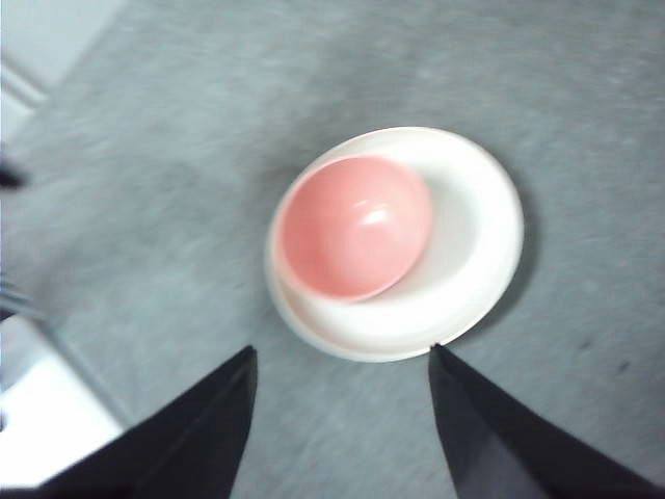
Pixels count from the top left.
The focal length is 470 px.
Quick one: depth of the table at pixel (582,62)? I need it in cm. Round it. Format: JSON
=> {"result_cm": 39}
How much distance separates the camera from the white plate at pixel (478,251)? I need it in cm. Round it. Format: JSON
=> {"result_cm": 35}
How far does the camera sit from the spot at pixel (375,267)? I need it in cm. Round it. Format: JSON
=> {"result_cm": 38}
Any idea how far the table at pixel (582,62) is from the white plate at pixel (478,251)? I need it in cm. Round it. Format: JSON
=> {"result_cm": 19}
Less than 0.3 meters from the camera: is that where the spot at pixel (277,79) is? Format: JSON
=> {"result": false}
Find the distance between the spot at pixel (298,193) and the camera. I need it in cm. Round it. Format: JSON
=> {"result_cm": 37}
